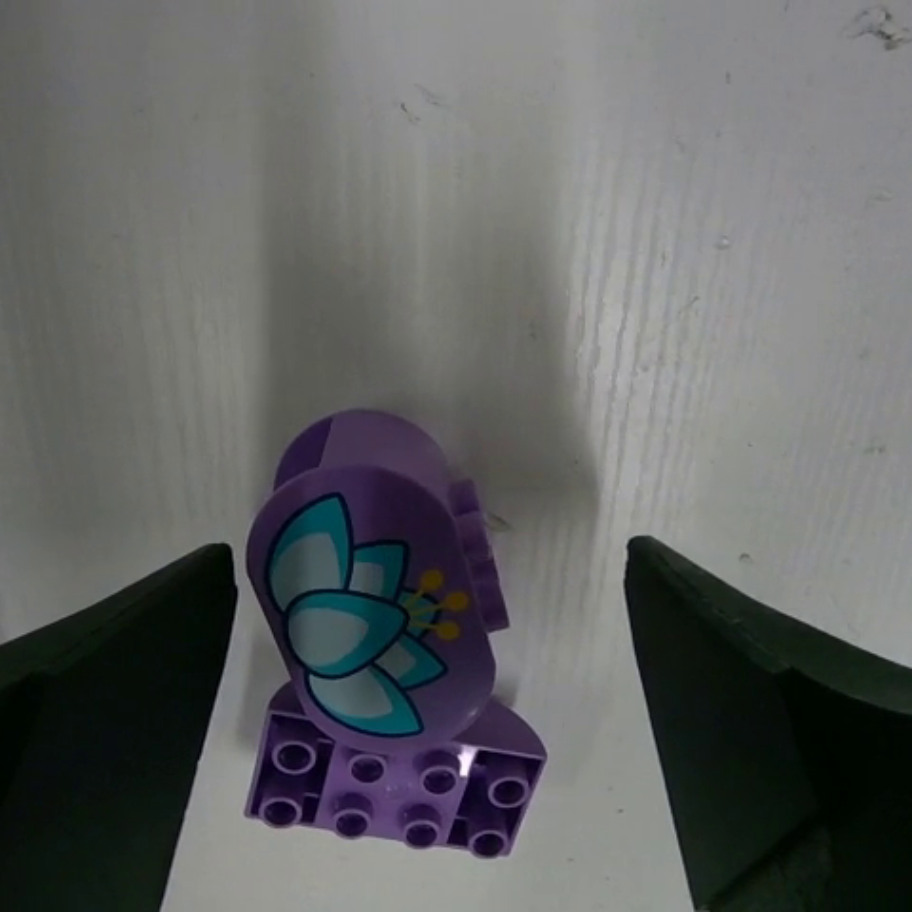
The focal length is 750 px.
From the wrist camera view, how far is the purple lego seen at (458, 793) from the fingertips?
~5.8 centimeters
